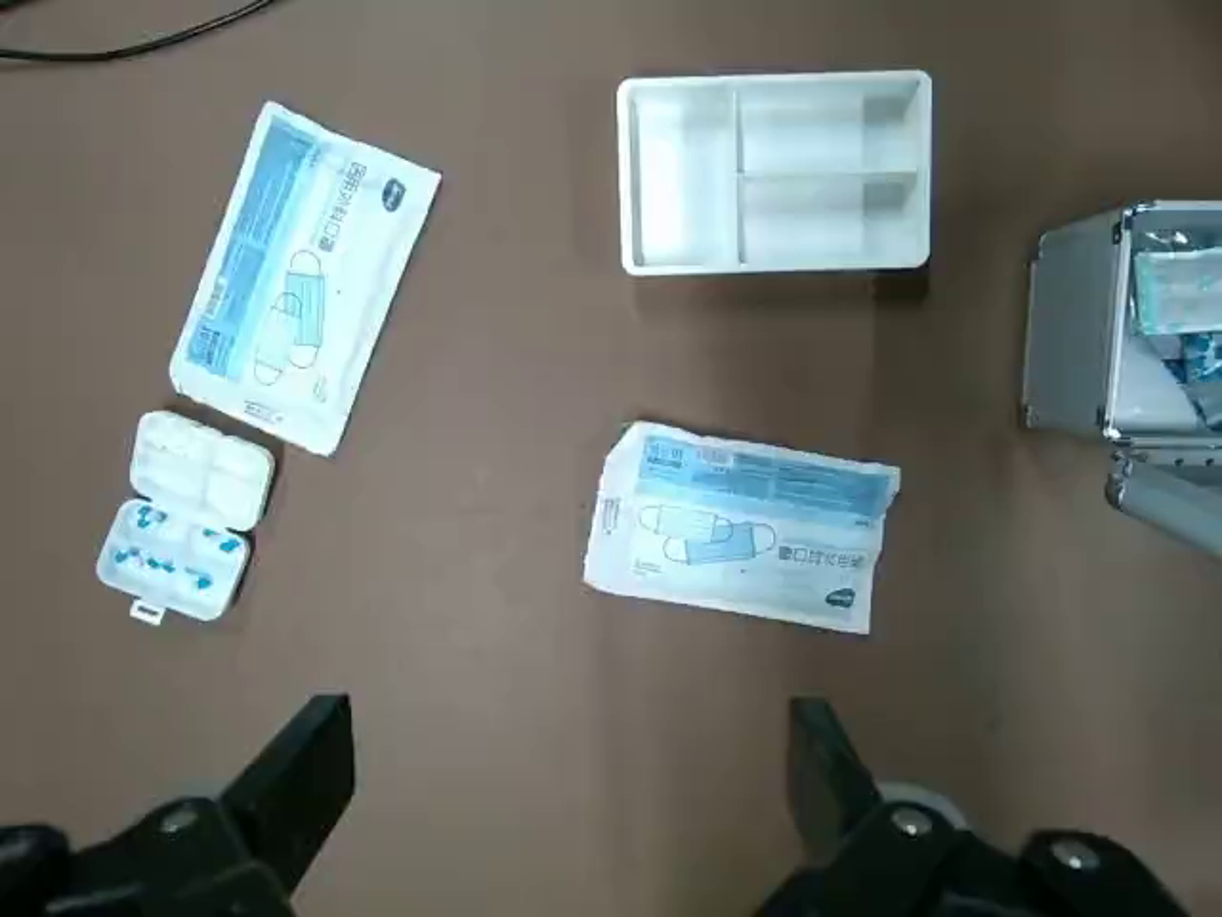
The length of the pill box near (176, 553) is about 17.4 centimeters.
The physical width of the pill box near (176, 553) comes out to 11.0 centimeters.
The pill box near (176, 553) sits 61.4 centimeters from the camera.
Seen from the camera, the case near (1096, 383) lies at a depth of 50.7 centimeters.
